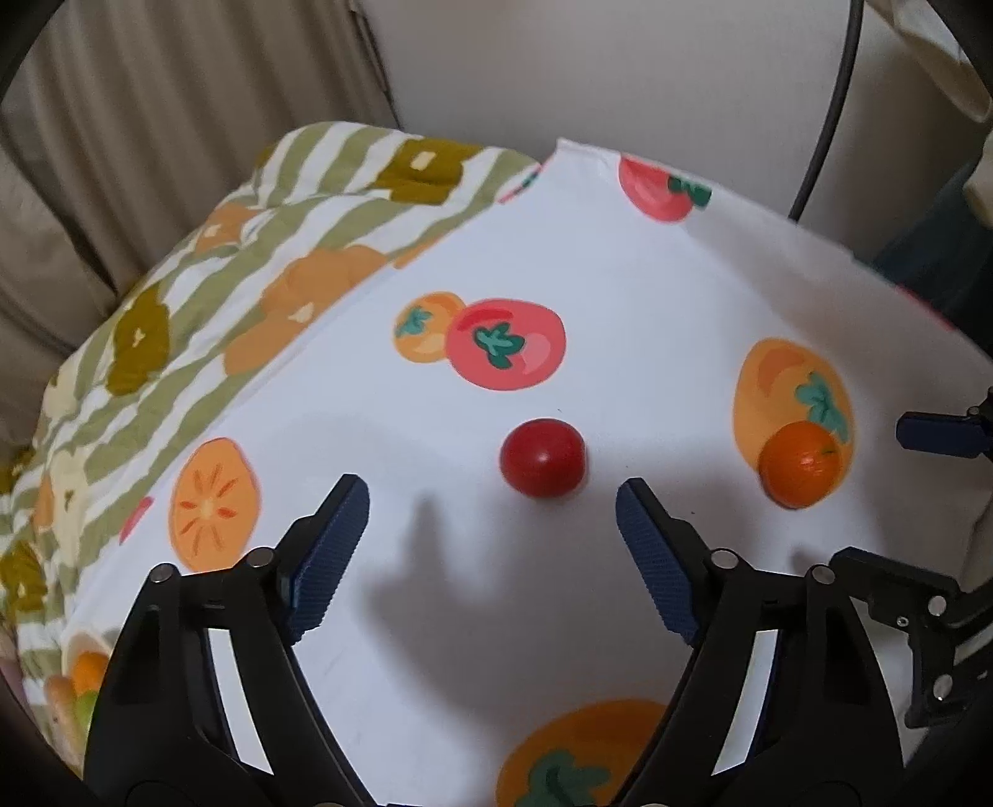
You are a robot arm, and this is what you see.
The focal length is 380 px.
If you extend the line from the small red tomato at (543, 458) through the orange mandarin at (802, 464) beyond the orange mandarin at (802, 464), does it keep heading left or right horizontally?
Right
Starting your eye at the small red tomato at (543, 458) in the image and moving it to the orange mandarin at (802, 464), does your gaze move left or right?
Right
